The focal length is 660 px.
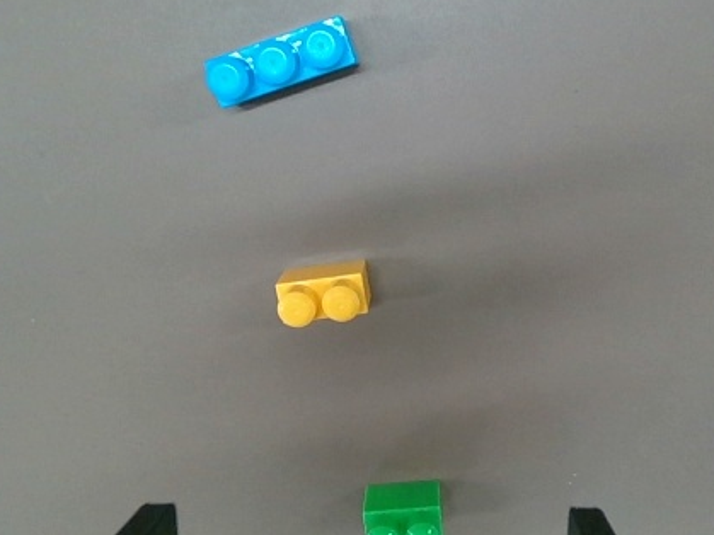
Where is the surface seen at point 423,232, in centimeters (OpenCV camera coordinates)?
(5.1, -2.6, 49.5)

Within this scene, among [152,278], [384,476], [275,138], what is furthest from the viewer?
[384,476]

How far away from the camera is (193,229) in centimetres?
50.7

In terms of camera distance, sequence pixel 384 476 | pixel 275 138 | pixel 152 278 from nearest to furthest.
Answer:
1. pixel 275 138
2. pixel 152 278
3. pixel 384 476

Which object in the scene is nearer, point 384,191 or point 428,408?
point 384,191

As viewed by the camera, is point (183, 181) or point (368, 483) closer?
point (183, 181)

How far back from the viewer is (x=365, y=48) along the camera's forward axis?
1.507 ft

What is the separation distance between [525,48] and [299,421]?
33.9cm

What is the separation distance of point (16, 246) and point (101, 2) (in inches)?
7.59

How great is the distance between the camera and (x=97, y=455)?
0.573 meters

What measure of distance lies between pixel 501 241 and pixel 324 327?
15.4 centimetres

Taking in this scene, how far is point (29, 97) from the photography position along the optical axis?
487 millimetres

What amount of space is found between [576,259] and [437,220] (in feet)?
0.366

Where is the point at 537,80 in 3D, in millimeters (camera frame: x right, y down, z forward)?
(127, -132, 456)

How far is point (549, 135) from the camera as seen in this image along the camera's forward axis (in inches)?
18.36

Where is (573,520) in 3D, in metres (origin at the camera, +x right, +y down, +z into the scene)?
(0.067, 0.078, 0.197)

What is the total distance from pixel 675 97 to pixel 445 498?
371 mm

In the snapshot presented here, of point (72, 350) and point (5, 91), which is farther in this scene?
point (72, 350)

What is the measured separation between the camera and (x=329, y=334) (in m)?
0.525

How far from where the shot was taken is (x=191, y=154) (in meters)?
0.490

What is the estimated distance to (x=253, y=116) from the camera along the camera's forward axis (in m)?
0.479

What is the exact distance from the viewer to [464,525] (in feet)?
1.870

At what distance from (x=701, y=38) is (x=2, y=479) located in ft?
2.150
